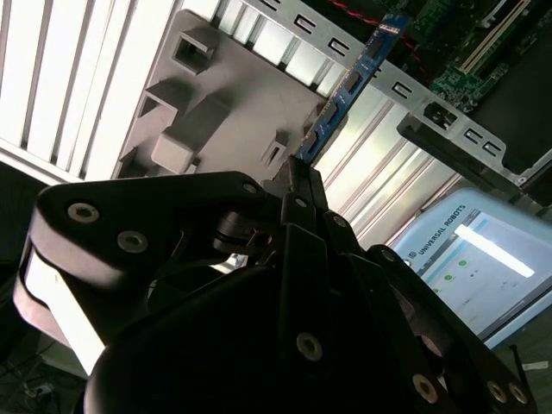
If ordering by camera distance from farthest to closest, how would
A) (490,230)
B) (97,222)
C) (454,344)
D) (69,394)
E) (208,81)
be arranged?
(69,394) > (490,230) > (208,81) > (454,344) > (97,222)

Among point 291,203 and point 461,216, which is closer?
point 291,203

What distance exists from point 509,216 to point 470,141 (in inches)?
9.35

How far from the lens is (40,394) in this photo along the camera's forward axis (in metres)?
2.236

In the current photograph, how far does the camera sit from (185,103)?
37.0 centimetres

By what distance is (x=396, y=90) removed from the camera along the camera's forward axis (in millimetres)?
195

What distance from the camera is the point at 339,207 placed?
43.7 cm

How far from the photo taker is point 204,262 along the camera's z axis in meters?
0.106

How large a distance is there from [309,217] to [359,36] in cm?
12.5

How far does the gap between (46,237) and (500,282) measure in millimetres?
519

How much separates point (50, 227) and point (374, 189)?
0.390 meters

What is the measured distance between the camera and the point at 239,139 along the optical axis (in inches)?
15.61

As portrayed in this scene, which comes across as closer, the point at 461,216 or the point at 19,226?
the point at 461,216

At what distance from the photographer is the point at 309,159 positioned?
164mm

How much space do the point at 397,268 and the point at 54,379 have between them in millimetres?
2726

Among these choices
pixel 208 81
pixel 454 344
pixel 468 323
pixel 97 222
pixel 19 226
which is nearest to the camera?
pixel 97 222

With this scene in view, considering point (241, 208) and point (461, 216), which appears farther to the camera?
point (461, 216)

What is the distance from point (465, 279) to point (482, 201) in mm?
123

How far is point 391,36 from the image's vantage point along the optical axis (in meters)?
0.158

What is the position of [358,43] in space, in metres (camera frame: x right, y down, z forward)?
(0.045, -0.088, 0.185)

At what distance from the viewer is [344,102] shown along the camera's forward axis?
16.4 cm

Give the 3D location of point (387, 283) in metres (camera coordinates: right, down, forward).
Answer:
(0.031, 0.022, 0.095)

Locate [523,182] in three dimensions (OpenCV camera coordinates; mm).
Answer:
(163, -15, 221)
